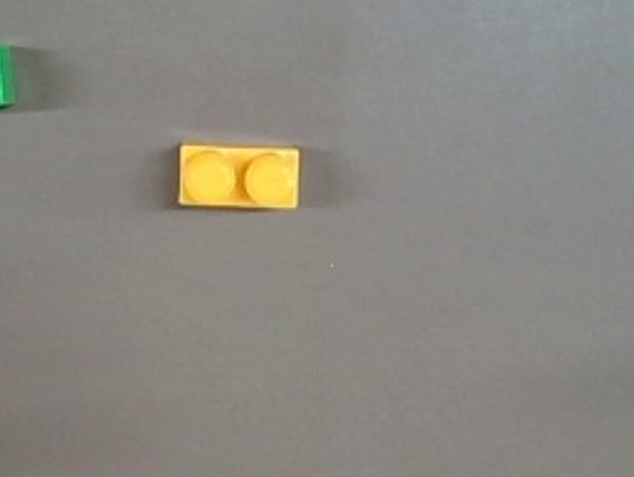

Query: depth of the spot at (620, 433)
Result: 23.4 inches.
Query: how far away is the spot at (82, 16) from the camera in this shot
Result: 20.3 inches.
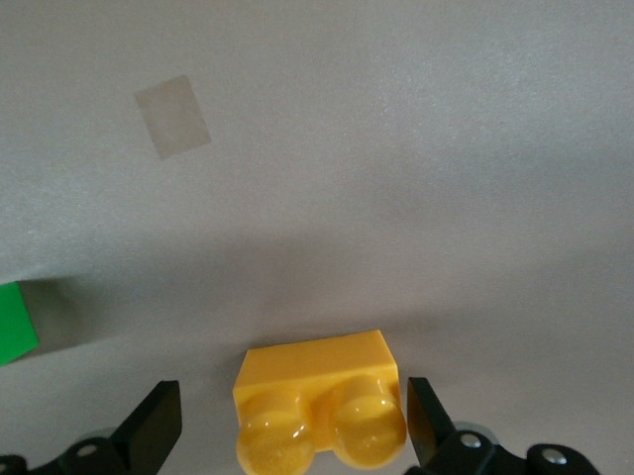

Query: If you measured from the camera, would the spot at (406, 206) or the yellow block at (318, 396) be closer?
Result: The yellow block at (318, 396).
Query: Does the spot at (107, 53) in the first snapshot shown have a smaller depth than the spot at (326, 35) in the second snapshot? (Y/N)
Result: N.
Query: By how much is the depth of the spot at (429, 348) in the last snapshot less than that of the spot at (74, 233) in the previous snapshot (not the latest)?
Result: 14.0 inches.
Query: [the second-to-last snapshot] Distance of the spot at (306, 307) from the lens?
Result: 21.9 inches.
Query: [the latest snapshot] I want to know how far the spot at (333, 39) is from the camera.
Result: 6.3 inches.
